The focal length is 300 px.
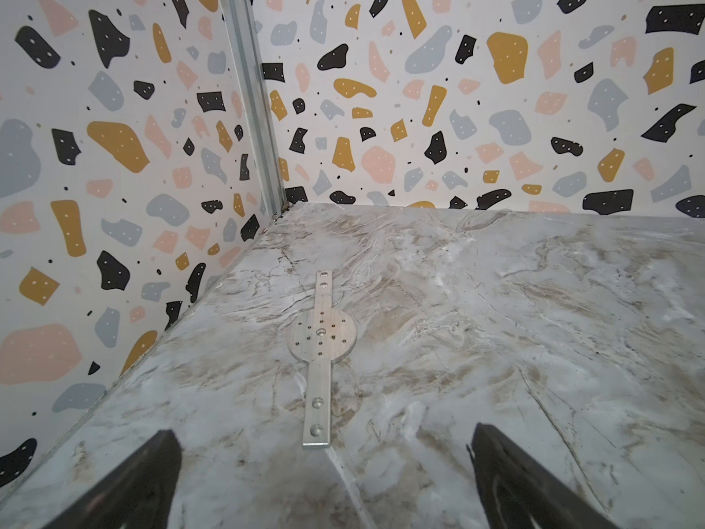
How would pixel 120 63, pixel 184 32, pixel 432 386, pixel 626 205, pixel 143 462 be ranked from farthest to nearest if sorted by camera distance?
pixel 626 205 > pixel 184 32 > pixel 120 63 > pixel 432 386 > pixel 143 462

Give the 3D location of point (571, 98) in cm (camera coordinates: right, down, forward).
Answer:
(27.9, -19.8, 42.0)

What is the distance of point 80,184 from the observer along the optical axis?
0.266m

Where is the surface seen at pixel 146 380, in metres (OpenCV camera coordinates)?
(-0.187, 0.098, 0.248)

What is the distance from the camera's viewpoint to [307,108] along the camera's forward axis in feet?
1.621

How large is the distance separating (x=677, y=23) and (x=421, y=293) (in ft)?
1.288

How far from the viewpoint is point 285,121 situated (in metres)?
0.511

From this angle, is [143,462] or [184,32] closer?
[143,462]

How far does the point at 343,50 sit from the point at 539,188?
348mm

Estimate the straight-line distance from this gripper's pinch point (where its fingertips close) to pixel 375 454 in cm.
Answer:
12.5

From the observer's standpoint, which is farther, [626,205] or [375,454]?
[626,205]

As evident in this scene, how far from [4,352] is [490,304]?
434 mm

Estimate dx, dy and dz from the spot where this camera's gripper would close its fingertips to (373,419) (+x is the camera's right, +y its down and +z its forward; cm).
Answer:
(2.4, 5.2, 12.4)

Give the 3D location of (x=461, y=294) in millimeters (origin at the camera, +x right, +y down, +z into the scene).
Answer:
(113, 31, 323)

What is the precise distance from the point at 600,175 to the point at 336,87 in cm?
39.6

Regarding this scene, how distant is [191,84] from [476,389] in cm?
46.3

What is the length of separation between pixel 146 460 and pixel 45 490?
213 mm

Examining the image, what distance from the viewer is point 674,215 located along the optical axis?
0.459 meters

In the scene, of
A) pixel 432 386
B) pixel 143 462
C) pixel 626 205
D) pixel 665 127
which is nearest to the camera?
pixel 143 462

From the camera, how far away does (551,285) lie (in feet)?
1.078

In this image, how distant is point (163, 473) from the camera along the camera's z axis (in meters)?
0.077

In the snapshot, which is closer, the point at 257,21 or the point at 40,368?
the point at 40,368

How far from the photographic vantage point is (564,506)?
0.064m

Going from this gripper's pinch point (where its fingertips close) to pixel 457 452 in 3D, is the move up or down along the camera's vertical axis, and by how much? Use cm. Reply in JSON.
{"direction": "down", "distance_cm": 6.0}

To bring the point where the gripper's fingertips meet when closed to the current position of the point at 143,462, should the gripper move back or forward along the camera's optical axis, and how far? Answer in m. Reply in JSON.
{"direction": "back", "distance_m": 0.021}

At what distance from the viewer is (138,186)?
0.321 m

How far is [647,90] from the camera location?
0.401 meters
